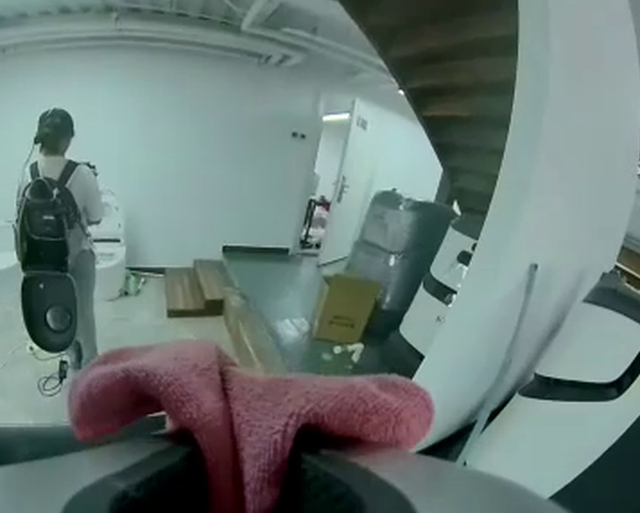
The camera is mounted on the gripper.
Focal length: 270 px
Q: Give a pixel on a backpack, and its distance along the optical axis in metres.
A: column 51, row 243, 0.9 m
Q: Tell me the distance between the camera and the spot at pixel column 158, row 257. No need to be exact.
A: 2.8 m
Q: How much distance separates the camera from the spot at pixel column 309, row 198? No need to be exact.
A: 3.6 m
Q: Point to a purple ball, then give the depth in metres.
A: I'd need a view that shows the purple ball, and this one doesn't.
